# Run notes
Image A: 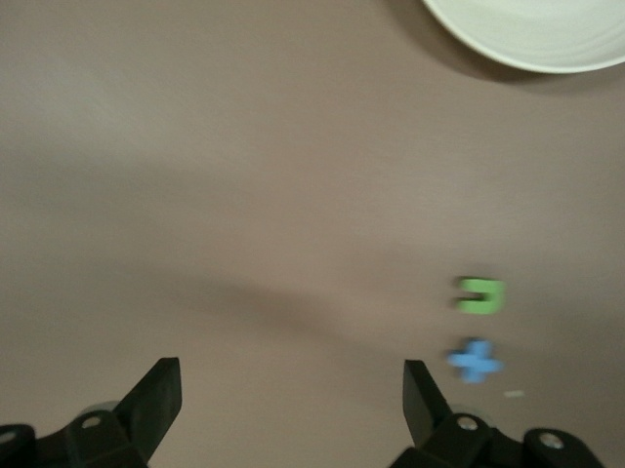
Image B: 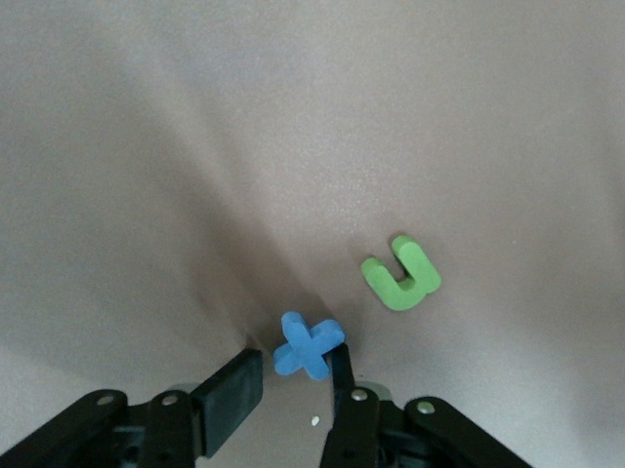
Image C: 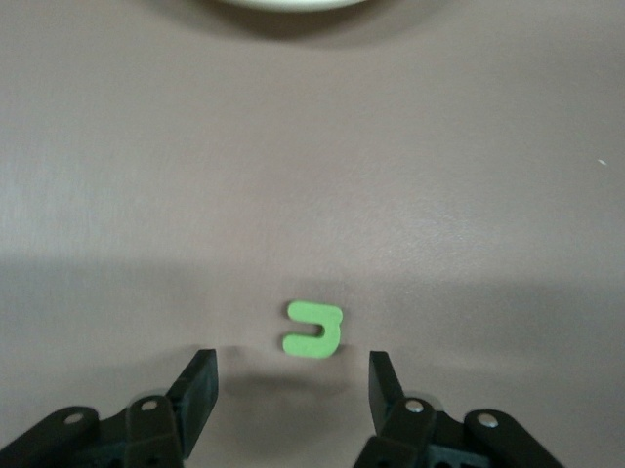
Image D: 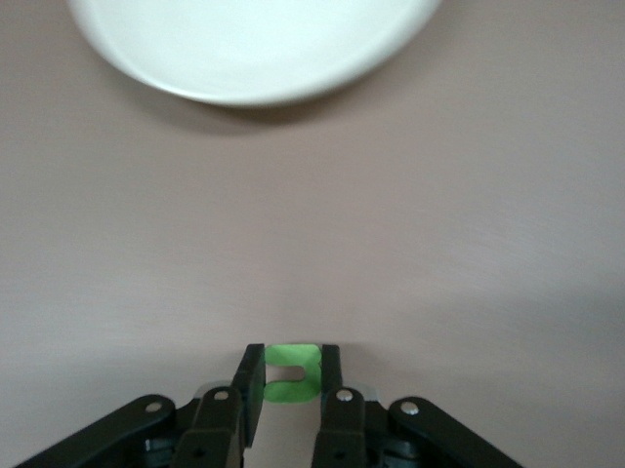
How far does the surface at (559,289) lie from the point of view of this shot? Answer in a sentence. The photo places the surface at (559,289) at a depth of 16.5 cm.
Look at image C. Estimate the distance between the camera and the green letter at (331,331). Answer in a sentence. The camera depth at the green letter at (331,331) is 16.1 cm.
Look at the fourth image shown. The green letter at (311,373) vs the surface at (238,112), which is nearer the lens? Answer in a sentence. Looking at the green letter at (311,373) and the surface at (238,112), the camera sits closer to the green letter at (311,373).
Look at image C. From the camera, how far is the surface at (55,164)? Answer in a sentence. The surface at (55,164) appears at a camera distance of 15.8 cm.
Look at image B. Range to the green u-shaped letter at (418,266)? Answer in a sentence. The camera's distance to the green u-shaped letter at (418,266) comes out to 13.9 cm.
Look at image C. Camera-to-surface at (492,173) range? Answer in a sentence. The range from the camera to the surface at (492,173) is 18.2 cm.
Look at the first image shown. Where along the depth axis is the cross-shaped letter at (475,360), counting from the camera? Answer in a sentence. The camera sees the cross-shaped letter at (475,360) at a depth of 24.8 cm.
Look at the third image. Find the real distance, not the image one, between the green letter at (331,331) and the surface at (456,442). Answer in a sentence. Between the green letter at (331,331) and the surface at (456,442), the distance is 6.8 cm.
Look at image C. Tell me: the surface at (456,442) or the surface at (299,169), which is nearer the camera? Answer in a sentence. Of the surface at (456,442) and the surface at (299,169), the shallower in depth is the surface at (456,442).
